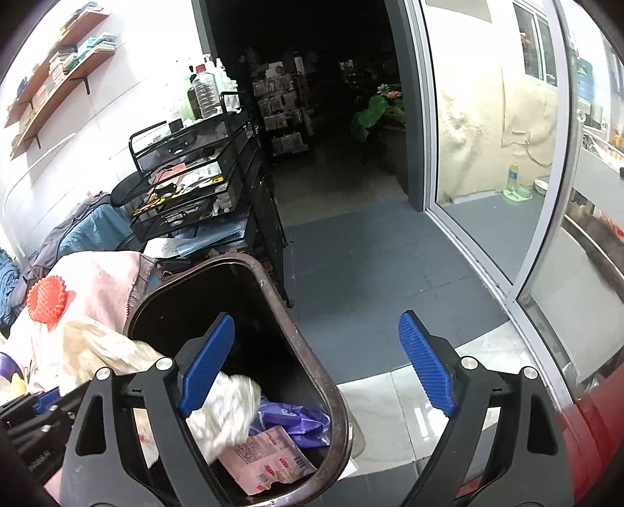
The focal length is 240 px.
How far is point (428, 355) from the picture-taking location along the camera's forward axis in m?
0.080

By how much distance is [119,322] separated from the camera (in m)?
0.240

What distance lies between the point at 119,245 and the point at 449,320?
1603mm

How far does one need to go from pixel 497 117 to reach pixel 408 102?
66.4 cm

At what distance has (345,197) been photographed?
1.815 meters

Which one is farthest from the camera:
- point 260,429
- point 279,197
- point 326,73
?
point 326,73

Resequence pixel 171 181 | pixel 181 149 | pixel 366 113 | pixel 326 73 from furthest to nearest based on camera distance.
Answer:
pixel 326 73
pixel 366 113
pixel 181 149
pixel 171 181

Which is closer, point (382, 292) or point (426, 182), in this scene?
point (382, 292)

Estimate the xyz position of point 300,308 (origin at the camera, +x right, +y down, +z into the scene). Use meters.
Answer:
(-0.072, 0.249, 1.042)

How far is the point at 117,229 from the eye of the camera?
3.123ft

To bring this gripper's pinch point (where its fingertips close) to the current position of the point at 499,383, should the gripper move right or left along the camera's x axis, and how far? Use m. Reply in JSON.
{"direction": "right", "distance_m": 0.062}

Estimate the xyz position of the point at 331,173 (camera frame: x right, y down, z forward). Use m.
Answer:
(0.147, -0.771, 2.276)

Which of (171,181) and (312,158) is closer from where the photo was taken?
(171,181)

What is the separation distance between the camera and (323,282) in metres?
1.144

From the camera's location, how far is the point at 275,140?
9.249 ft

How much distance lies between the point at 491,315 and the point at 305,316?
0.807 meters

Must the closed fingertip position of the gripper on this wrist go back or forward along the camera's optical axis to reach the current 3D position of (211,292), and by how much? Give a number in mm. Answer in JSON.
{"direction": "forward", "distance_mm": 189}

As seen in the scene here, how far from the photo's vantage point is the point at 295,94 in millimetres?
2551

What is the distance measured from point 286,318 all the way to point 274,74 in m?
3.256

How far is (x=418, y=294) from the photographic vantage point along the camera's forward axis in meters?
0.967

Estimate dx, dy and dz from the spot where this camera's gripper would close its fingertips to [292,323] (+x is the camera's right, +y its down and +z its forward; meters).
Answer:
(-0.023, 0.028, 0.080)

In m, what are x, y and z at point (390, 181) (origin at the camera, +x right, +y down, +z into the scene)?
(0.617, -0.588, 1.888)

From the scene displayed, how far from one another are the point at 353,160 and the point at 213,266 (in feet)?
8.089

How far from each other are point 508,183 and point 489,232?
0.680 metres

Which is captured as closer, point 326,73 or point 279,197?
point 279,197

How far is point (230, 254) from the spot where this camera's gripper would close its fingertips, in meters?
0.218

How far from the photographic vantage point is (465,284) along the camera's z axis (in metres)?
0.931
